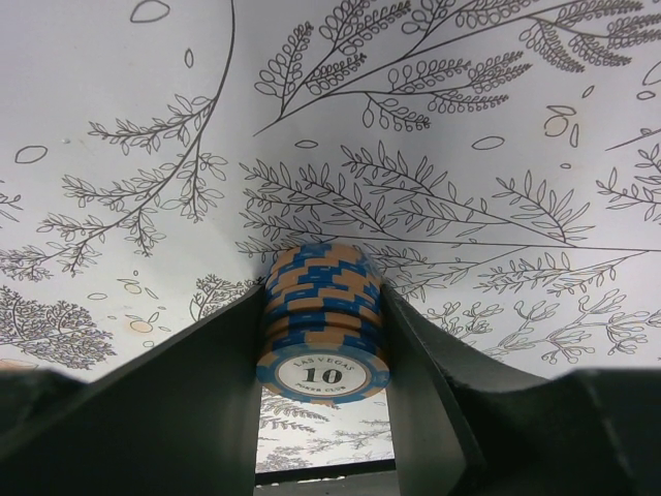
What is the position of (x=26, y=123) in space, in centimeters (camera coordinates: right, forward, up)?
(-7.8, 10.3, 3.2)

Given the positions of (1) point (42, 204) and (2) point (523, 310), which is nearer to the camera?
(1) point (42, 204)

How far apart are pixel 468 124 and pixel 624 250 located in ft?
0.252

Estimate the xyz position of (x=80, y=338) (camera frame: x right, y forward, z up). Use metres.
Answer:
(-0.109, 0.176, -0.039)

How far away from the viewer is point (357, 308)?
0.379 ft

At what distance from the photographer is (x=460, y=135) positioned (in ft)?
0.341

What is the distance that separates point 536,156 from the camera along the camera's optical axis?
10.8 centimetres

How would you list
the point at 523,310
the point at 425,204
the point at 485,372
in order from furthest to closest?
the point at 523,310, the point at 425,204, the point at 485,372

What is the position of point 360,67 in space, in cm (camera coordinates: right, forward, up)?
(0.7, 9.2, 4.2)

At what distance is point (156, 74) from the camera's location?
0.308ft

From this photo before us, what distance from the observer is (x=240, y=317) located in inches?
4.27

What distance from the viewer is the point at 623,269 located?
139 millimetres

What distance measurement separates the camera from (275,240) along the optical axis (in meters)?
0.132

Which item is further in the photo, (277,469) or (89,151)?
(277,469)

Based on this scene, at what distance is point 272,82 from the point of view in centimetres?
9.5

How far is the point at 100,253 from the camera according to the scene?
13.7 cm

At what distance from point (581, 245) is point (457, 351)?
76 mm

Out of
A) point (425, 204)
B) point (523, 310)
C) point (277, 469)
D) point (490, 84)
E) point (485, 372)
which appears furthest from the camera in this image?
point (277, 469)

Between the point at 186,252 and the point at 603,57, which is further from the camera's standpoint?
the point at 186,252

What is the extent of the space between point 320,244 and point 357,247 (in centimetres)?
1.2

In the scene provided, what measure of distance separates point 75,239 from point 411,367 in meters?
0.115

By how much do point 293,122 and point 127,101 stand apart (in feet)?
0.134

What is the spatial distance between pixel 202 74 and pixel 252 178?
30 millimetres
